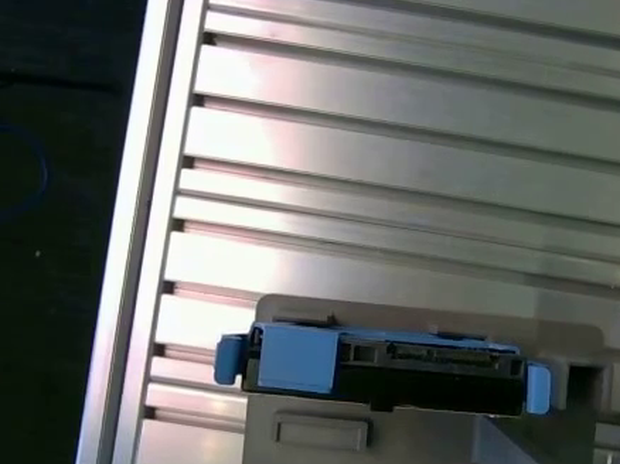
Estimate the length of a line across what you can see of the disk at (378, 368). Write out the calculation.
True size ≈ 11.0 cm
Opposite edges: (217, 352), (538, 384)
Apparent size = √((538 - 217)² + (384 - 352)²) = 323 px
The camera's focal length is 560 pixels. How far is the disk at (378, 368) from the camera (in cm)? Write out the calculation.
Distance = focal length × true size / apparent size = 560 × 11.0 / 323 = 19.1 cm
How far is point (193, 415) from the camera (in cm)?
35.1
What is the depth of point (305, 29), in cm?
35.2
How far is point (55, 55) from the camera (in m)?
1.17
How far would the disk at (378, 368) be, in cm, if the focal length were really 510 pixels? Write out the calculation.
Distance = focal length × true size / apparent size = 510 × 11.0 / 323 = 17.4 cm
